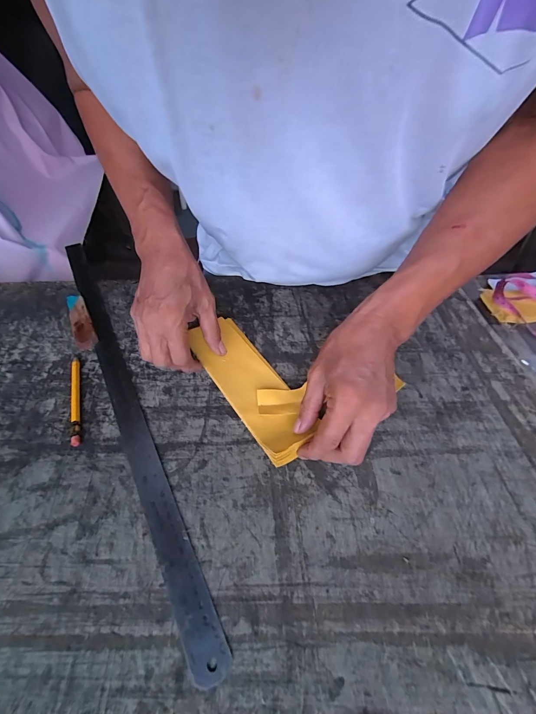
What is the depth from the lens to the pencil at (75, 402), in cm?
36.1
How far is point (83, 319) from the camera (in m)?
0.443
